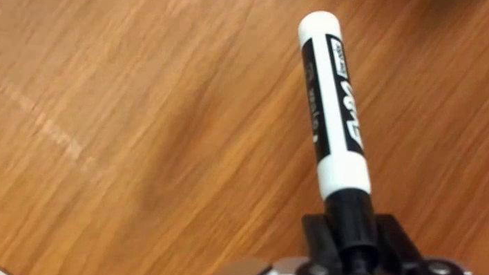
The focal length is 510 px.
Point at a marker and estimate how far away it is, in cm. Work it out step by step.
Position in the image: (342, 173)
Edge pixels: (315, 150), (362, 143)
Size in pixels = sqrt((362 - 315)^2 + (150 - 143)^2) = 48 px
Physical size ≈ 1.6 cm
Distance = focal length * physical size / size in pixels = 510 * 1.6 / 48 = 17.0 cm
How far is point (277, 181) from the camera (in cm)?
27.9
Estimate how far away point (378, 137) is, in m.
0.28
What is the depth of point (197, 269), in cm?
28.2
